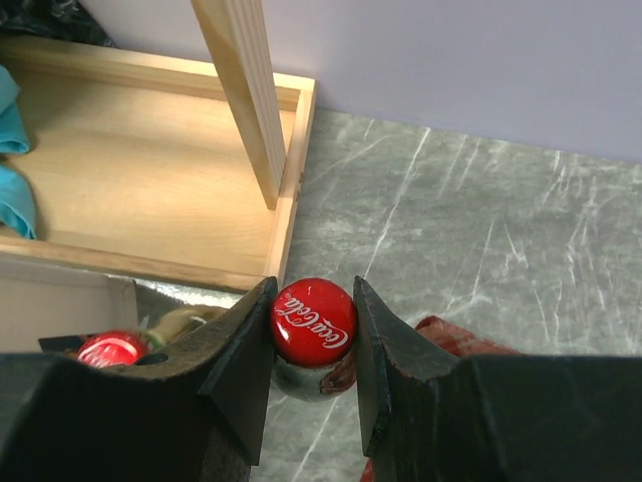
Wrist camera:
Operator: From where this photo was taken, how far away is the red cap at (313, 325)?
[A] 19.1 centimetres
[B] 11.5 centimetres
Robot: [B] 11.5 centimetres
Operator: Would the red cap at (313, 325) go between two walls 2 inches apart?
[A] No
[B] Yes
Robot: [B] Yes
